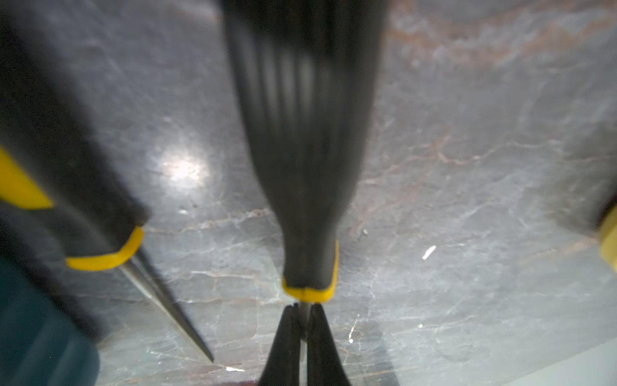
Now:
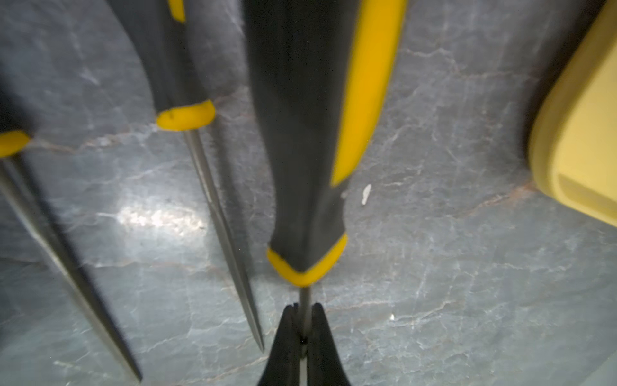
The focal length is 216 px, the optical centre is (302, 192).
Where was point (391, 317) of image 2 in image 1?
[420, 325]
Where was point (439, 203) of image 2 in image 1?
[494, 256]
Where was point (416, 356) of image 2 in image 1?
[431, 347]
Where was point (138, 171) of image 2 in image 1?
[230, 244]
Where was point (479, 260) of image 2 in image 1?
[512, 291]
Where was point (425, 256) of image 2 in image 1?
[465, 290]
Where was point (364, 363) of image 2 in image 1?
[387, 350]
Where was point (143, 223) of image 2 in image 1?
[229, 276]
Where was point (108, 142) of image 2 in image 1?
[207, 226]
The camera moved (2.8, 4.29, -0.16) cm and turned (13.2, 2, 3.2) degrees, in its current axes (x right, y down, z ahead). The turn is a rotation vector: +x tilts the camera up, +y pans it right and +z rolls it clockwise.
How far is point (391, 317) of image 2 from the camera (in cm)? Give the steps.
Match in image 1: (420, 325)
Lens distortion: small, but non-square pixels can throw off triangulation
Depth by eye ≈ 12.9 cm
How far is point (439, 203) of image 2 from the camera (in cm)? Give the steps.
Match in image 1: (494, 256)
Lens distortion: small
Without the rotation = (494, 256) rotated by (-13.2, -2, -3.2) degrees = (503, 300)
Disparity in y = 300 - 203 = 97 px
Pixels from centre = 300 - 192 = 108 px
Depth = (focal length * move down - pixels from centre * move ahead) / disparity = (216 * 4.29 - 108 * (-0.16)) / 97 = (926.64 - (-17.28)) / 97 = 943.92 / 97 = 9.7 cm
